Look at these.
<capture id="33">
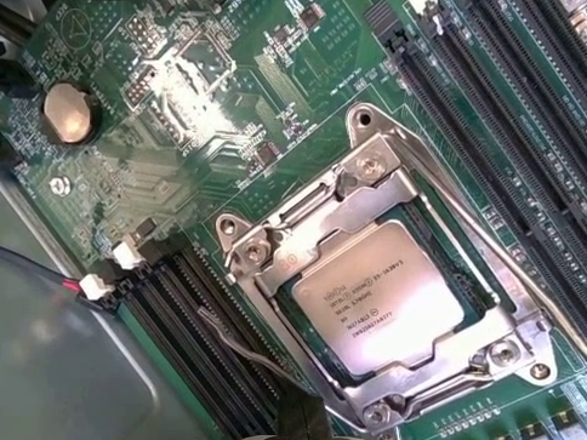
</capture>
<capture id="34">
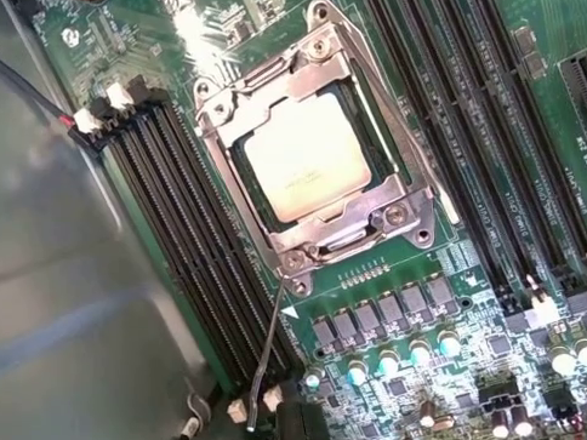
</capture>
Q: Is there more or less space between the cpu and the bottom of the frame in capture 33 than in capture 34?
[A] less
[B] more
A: [A] less
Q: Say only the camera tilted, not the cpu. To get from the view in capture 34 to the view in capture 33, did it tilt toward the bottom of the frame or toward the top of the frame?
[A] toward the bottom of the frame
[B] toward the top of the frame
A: [B] toward the top of the frame
